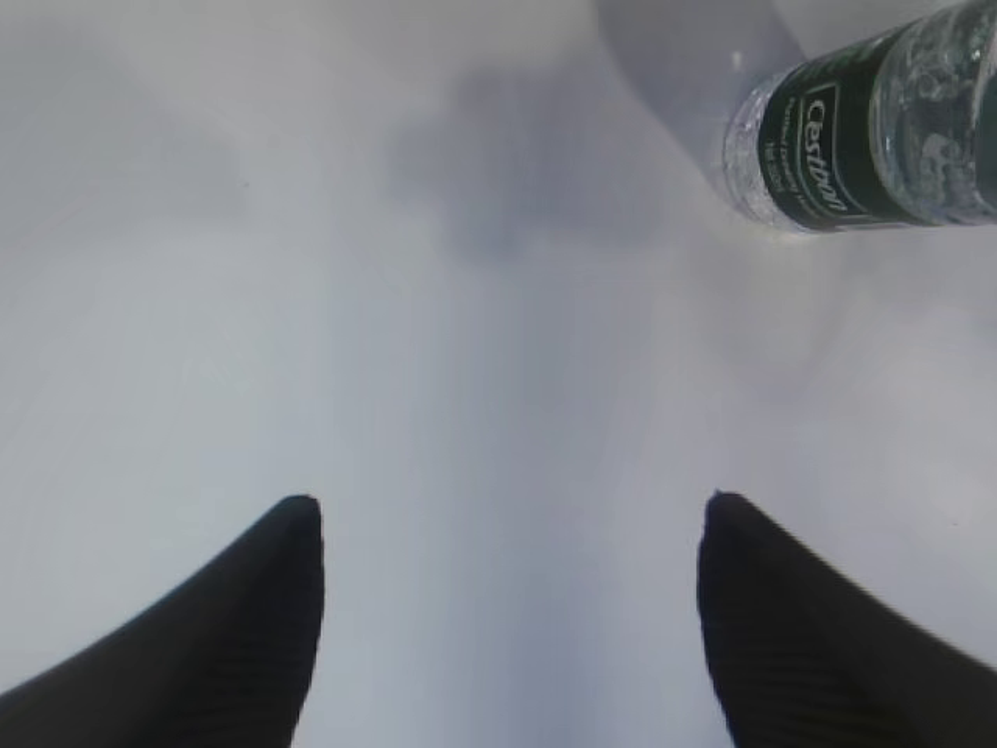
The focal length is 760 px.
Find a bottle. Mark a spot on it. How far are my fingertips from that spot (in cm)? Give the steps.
Where the fingertips would meet: pixel (512, 551), depth ≈ 12.0 cm
Bottle: pixel (874, 136), depth ≈ 21.2 cm
Ahead = object depth - fingertip depth = 21.2 - 12.0 = 9.2 cm
Right of the fingertips ≈ 10.1 cm
Down from the fingertips ≈ -9.0 cm
Total distance = sqrt(ahead^2 + right^2 + down^2) = sqrt(9.2^2 + 10.1^2 + (-9.0)^2) = 16.4 cm
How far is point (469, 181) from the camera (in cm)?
26.6
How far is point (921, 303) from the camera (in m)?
0.317
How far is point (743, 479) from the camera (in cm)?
30.5
